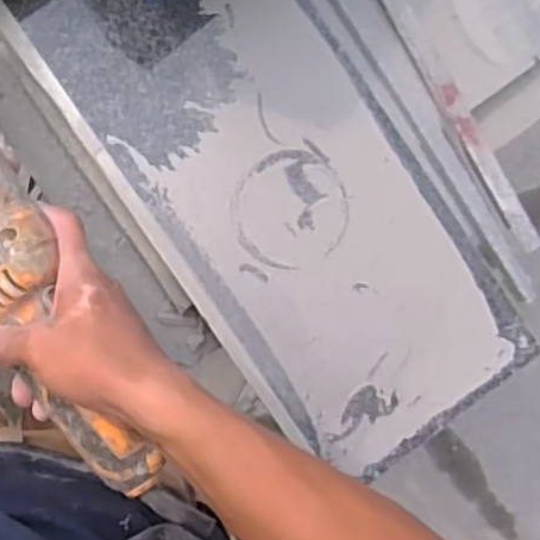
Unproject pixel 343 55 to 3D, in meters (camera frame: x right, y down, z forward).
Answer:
(0.054, -0.165, 0.558)

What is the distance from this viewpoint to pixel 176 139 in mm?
528

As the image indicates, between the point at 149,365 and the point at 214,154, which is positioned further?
the point at 214,154

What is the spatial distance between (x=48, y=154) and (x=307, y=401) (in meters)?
0.28

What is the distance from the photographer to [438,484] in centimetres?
138.9

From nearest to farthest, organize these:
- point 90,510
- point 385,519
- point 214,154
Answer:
point 385,519, point 90,510, point 214,154

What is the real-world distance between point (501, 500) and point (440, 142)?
1.04 m

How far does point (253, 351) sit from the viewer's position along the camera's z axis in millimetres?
550

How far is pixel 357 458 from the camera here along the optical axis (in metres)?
0.57

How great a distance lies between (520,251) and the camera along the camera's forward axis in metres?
0.60

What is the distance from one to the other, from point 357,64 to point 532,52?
6.02 inches

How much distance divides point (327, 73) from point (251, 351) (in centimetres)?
21.9

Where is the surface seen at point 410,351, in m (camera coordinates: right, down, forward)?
(0.105, 0.062, 0.578)

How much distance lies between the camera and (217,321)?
54.4cm

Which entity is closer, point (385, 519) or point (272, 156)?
point (385, 519)

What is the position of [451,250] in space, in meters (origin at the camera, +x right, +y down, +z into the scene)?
(0.137, -0.016, 0.580)

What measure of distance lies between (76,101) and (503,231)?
1.139 feet

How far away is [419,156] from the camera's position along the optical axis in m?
0.59

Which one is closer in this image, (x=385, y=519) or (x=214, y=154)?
(x=385, y=519)

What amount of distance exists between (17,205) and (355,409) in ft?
0.99

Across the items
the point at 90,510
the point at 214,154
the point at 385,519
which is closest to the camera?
the point at 385,519

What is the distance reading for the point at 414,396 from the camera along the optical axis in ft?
1.90

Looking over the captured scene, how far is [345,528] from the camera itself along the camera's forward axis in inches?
14.27
